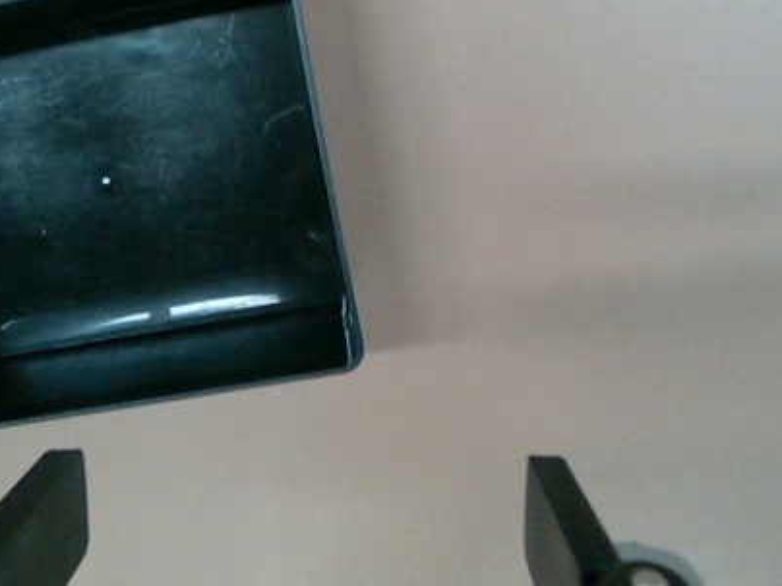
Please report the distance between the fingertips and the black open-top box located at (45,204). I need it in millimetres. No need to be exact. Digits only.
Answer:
409
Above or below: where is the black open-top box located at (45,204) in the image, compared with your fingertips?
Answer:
above
